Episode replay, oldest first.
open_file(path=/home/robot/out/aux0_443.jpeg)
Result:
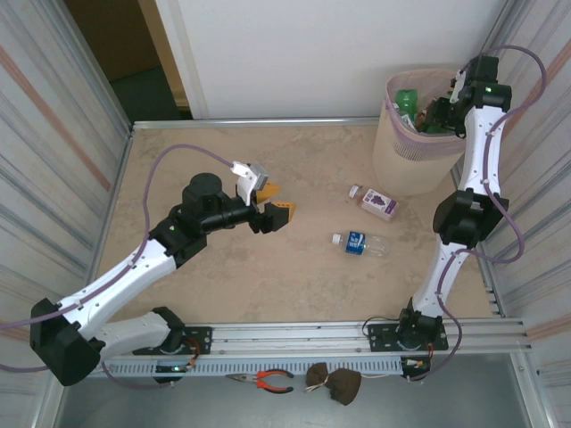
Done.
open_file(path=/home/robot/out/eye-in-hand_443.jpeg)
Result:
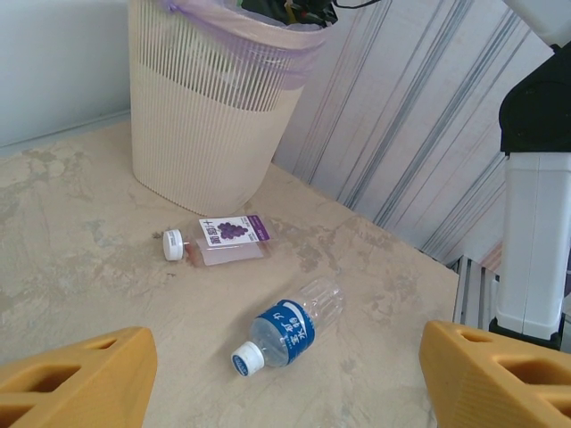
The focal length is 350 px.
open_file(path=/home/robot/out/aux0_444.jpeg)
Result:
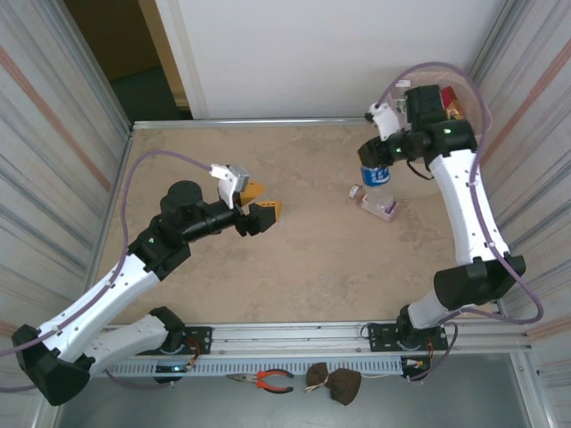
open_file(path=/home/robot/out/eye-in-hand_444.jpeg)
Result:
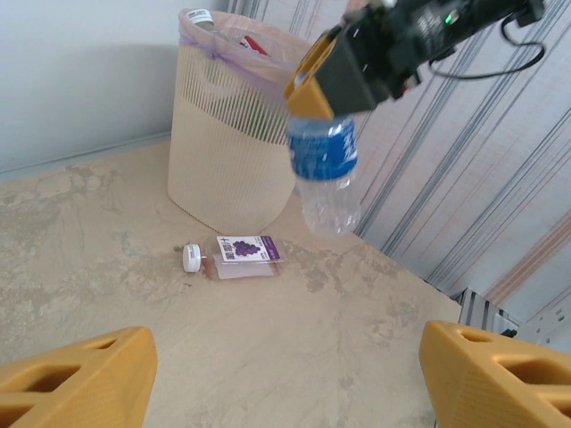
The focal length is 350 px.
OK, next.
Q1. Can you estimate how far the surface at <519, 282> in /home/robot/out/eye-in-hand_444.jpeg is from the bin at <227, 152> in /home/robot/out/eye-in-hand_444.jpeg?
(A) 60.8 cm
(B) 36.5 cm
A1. A

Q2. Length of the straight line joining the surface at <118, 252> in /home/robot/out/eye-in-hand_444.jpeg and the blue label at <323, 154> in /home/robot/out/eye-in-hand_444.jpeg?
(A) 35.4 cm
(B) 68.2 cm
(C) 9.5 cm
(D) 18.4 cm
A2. A

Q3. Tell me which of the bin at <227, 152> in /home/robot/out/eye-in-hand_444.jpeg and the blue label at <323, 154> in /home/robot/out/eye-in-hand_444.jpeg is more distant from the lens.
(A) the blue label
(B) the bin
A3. B

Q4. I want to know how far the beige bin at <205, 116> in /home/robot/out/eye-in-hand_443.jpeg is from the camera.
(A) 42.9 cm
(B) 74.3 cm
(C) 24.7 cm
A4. A

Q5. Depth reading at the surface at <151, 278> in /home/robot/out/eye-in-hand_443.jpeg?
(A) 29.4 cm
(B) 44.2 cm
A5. B

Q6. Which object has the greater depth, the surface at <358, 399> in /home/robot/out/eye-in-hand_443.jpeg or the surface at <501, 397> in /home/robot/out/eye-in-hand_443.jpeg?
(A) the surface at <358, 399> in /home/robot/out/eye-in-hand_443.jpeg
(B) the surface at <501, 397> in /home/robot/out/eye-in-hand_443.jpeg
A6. A

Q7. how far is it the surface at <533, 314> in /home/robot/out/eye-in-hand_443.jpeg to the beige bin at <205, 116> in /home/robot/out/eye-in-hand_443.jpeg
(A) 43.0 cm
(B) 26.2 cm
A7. A

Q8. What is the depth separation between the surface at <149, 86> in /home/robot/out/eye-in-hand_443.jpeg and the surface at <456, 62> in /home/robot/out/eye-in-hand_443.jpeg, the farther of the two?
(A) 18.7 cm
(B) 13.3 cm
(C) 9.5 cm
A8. B

